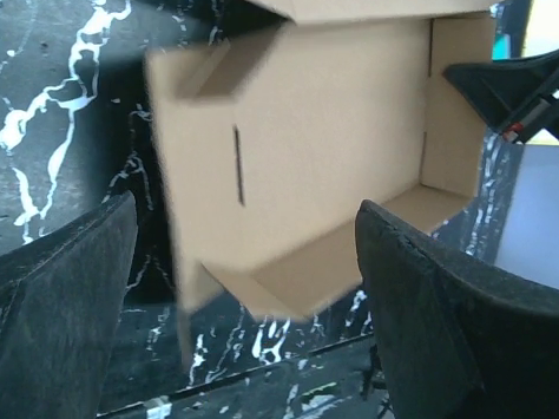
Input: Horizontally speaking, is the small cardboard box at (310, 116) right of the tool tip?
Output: Yes.
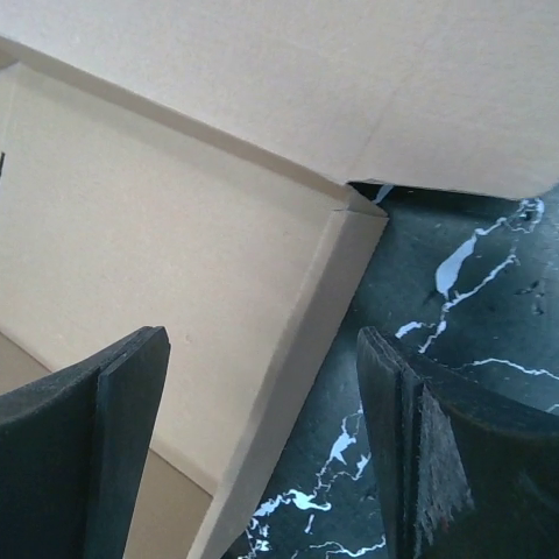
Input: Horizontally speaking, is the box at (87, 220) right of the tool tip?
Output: No.
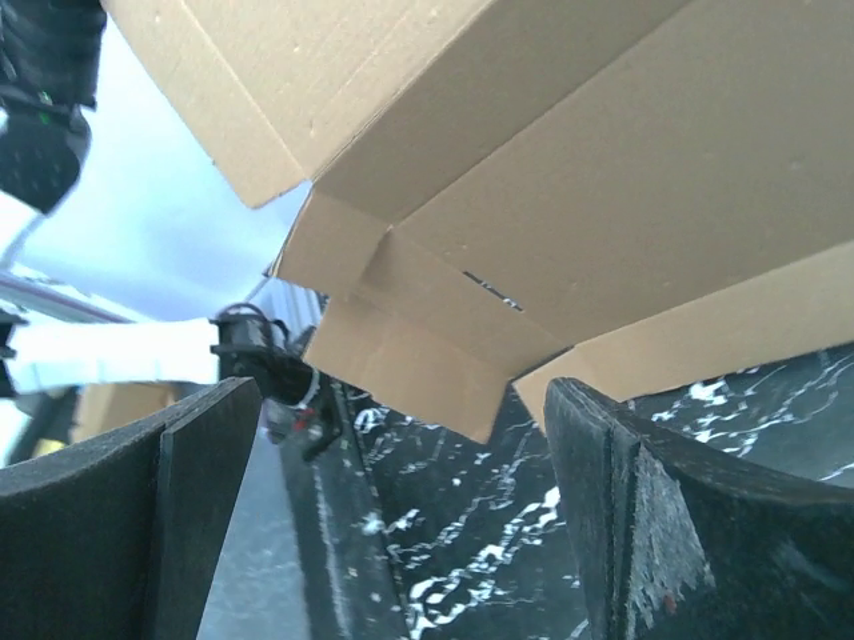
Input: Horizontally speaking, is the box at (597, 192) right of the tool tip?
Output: Yes.
